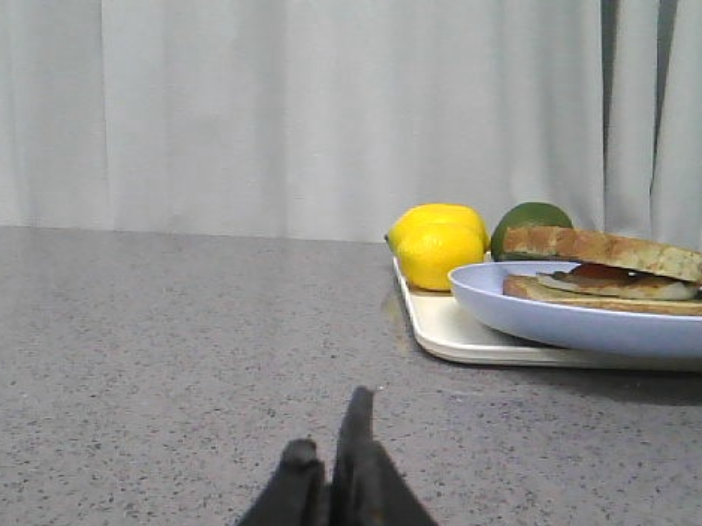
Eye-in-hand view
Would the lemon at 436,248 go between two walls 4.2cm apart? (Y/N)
N.
